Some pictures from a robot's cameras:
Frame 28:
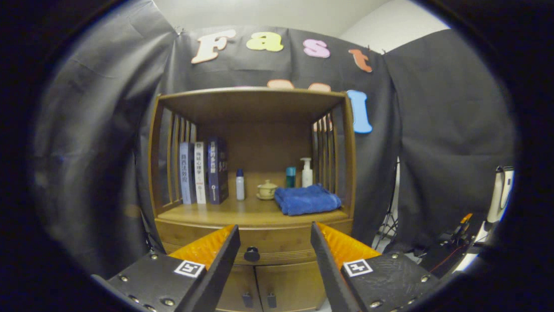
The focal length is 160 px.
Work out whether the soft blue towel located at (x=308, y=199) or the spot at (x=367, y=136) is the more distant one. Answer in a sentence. It's the spot at (x=367, y=136).
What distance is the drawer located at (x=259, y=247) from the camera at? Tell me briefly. Around 13.3 inches.
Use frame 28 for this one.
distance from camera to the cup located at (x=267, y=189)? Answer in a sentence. The cup located at (x=267, y=189) sits about 23.7 inches away.
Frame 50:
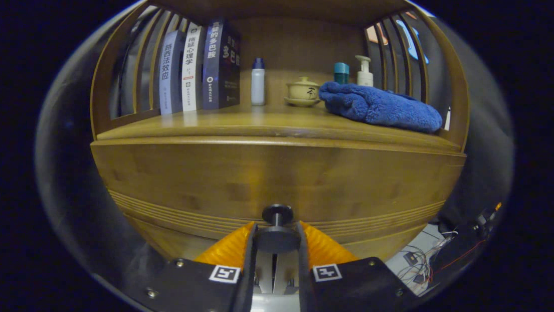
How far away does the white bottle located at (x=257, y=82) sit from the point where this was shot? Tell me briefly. Roughly 13.1 inches from the viewpoint.
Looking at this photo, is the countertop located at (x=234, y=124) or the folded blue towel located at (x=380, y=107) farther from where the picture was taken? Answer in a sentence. The folded blue towel lies farther out.
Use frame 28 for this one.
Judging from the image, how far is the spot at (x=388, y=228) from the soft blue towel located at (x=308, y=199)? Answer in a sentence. They're about 46.7 inches apart.
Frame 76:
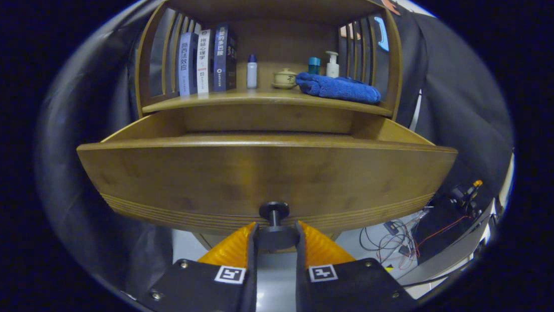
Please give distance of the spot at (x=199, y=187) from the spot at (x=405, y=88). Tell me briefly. Best guess: 40.9 inches.
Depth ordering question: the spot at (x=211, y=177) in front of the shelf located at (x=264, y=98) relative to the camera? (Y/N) Y
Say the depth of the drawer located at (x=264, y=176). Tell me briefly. Depth: 4.9 inches.
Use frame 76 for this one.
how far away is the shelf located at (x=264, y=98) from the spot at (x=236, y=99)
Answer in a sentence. The distance is about 1.9 inches.
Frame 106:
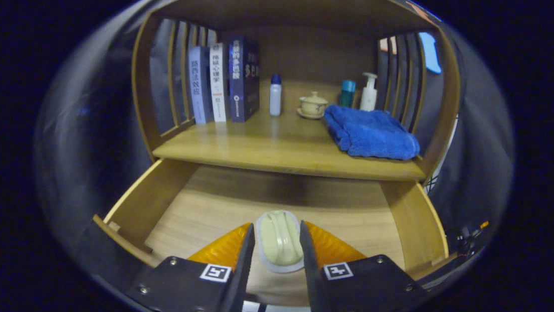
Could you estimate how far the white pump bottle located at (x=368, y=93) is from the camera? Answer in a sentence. That's 15.1 inches.
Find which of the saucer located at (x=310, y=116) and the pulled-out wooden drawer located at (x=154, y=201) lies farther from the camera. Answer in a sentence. I'd go with the saucer.
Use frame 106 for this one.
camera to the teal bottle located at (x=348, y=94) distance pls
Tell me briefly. Roughly 15.4 inches from the viewpoint.
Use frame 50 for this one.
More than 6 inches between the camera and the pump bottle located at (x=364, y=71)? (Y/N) Y
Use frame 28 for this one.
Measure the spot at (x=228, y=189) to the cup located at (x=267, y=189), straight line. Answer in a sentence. It's about 8.0 inches.
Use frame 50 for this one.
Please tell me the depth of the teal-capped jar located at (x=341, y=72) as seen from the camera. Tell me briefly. 12.7 inches from the camera.
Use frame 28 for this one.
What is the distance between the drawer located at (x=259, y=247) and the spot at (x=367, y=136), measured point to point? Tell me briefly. Just about 34.1 inches.
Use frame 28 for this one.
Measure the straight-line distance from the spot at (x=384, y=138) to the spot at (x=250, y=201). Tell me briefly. approx 33.5 inches
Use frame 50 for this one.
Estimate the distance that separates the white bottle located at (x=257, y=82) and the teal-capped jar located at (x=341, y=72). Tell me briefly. roughly 7.8 inches
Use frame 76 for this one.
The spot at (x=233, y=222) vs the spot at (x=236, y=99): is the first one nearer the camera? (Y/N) Y
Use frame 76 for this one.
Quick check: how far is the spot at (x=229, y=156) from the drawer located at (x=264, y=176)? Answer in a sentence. That's roughly 1.2 inches.
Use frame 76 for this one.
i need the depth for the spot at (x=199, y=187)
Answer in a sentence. It's 5.0 inches away.
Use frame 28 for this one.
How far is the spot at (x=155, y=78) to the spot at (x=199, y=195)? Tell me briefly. Around 31.7 inches, point to point.
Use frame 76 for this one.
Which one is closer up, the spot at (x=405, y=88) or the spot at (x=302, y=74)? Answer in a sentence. Pretty sure it's the spot at (x=302, y=74).
